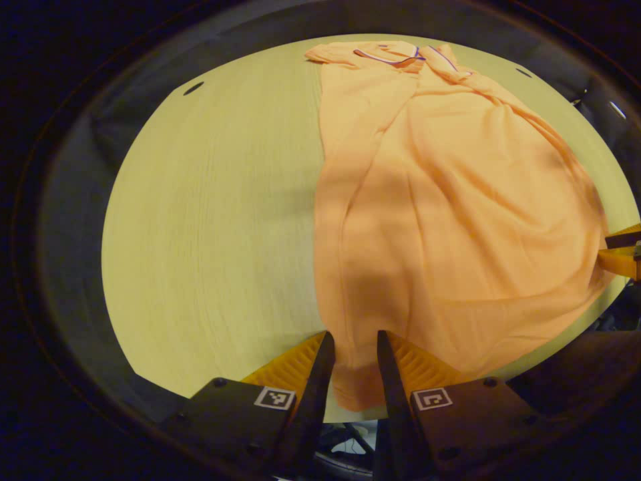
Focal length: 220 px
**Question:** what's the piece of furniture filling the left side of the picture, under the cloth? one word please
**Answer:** table

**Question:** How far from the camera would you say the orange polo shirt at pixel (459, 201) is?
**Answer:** about 0.137 m

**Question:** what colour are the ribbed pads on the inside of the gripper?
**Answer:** the ribbed pads are yellow-orange.

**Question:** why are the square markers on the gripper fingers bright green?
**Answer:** they aren't green, the square markers are black and white.

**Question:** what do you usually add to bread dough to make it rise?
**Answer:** yeast

